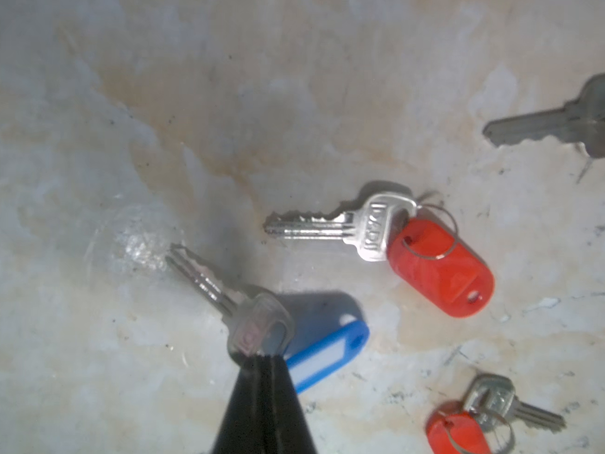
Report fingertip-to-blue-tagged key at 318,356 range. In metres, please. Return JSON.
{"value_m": 0.029}
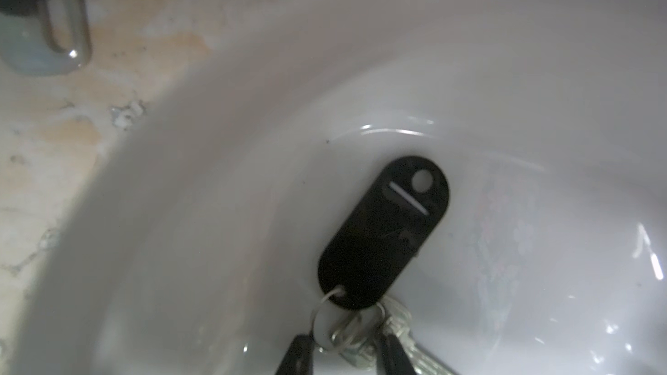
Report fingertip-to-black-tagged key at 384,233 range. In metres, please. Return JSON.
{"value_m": 0.039}
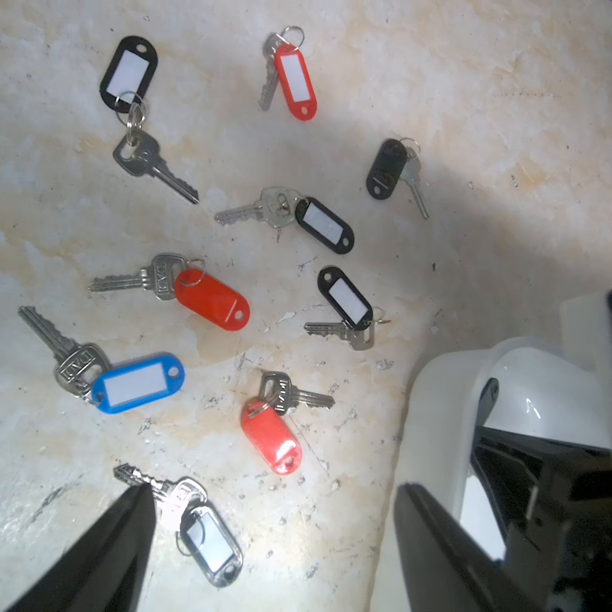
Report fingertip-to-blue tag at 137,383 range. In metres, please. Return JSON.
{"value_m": 0.123}
